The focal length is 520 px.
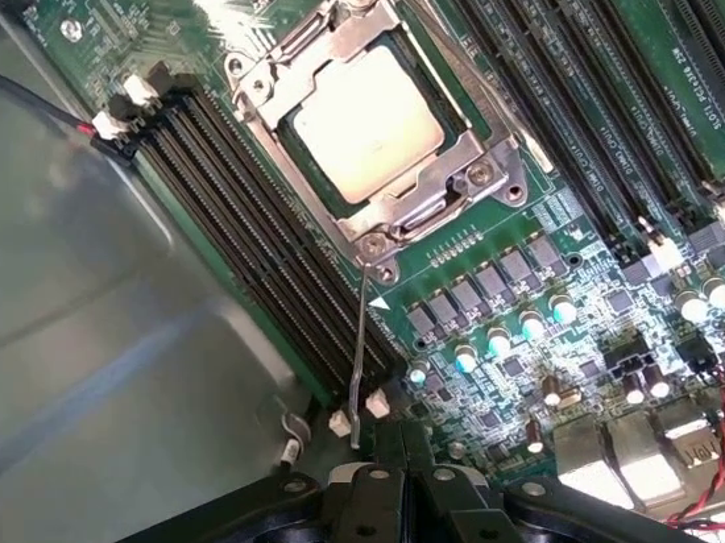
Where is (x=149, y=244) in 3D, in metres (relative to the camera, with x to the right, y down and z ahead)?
(-0.085, -0.011, 0.206)

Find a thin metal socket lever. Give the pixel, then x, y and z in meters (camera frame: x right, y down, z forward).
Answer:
[359,352], at (-0.001, 0.033, 0.211)

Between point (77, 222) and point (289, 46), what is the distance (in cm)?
9.6

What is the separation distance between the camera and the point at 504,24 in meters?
0.165

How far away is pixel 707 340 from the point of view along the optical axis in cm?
18.0

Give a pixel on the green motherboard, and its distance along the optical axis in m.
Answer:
[571, 235], 0.183 m

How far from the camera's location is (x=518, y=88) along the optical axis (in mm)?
169

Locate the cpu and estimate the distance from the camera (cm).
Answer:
(365, 119), 18.0 cm

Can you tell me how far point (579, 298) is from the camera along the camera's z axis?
190 mm

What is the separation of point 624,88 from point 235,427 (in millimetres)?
178

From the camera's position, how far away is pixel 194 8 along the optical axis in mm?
191

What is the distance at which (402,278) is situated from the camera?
0.205 metres

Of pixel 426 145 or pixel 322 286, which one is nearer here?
pixel 426 145

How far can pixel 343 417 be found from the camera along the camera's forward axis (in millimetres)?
214

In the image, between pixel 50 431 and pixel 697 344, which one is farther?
pixel 697 344

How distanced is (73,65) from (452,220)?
0.164m

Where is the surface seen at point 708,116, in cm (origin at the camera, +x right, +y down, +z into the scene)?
(10.7, -4.8, 16.2)

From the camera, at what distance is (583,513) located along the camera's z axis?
3.54 inches

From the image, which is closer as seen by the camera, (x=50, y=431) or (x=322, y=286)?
(x=50, y=431)

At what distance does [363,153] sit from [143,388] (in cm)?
11.0
